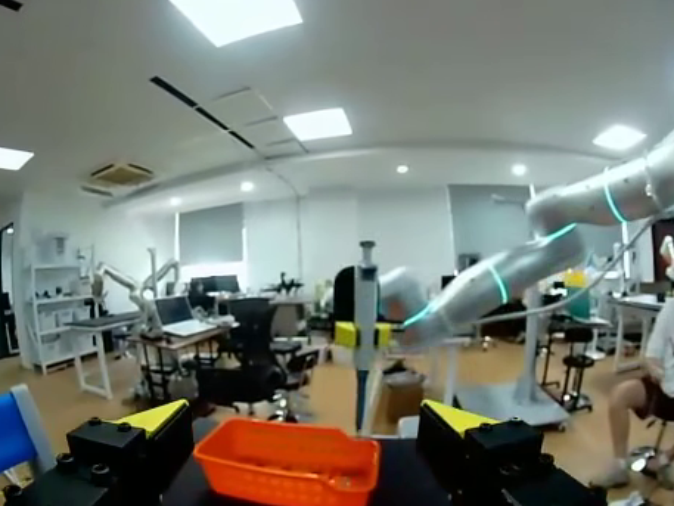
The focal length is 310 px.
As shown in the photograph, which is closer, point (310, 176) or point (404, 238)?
point (310, 176)

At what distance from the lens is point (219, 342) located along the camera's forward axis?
3.087 metres

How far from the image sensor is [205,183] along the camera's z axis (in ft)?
13.832

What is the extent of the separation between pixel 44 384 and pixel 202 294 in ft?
10.176

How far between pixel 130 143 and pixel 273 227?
9.952 feet

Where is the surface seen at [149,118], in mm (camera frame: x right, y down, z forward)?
(-1659, -1303, 2321)

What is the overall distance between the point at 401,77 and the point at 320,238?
3415 millimetres

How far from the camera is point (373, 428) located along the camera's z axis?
1.925 metres

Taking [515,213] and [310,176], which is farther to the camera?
[515,213]

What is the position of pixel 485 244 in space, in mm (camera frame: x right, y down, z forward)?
(2589, -211, 5019)

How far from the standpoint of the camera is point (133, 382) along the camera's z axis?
2661 mm

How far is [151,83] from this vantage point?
180.6 cm

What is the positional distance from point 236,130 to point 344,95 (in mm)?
1206

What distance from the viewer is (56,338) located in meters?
2.869

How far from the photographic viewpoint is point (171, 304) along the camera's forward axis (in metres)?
2.133

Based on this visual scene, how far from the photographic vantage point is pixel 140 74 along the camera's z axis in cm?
165.2

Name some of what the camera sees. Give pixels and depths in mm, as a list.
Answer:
- pipette (363,322): 328 mm
- orange bin (289,483): 353 mm
